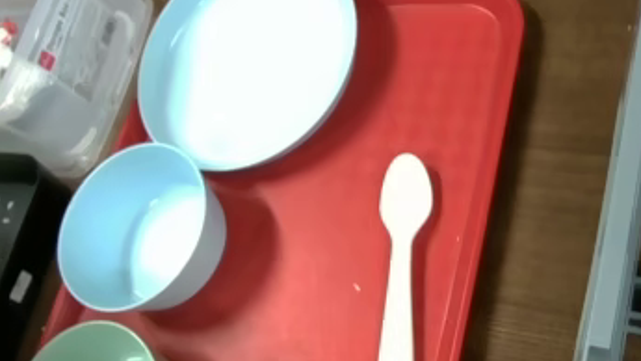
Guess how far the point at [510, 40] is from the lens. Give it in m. 0.397 m
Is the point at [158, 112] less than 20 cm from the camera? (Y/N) N
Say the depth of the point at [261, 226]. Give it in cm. 42.3 cm
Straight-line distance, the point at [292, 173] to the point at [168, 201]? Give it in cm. 10.0 cm
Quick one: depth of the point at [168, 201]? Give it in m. 0.459 m
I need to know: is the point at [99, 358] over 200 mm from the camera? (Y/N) Y
